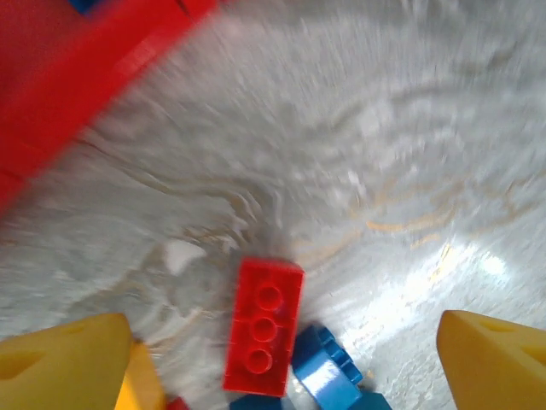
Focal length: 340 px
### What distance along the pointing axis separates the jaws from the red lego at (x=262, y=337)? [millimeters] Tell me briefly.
Approximately 51 mm.

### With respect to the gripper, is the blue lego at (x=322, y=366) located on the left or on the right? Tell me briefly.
Confirmed: right.

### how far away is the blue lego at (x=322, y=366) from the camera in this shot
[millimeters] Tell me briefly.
158 mm from the camera.

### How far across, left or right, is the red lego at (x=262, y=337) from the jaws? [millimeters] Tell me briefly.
Approximately 9 mm to the left.

